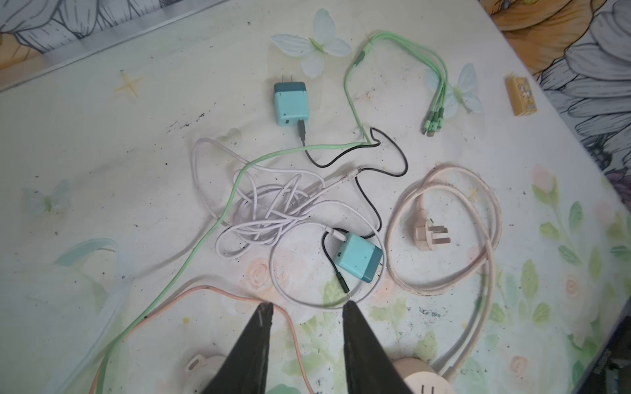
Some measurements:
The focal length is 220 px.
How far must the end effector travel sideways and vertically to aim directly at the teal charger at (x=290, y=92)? The gripper is lined up with the teal charger at (x=290, y=92) once it moves 2 cm left and 6 cm up.
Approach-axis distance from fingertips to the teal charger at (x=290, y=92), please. The forward offset of the teal charger at (x=290, y=92) from the gripper's fingertips along the approach axis is 24 cm.
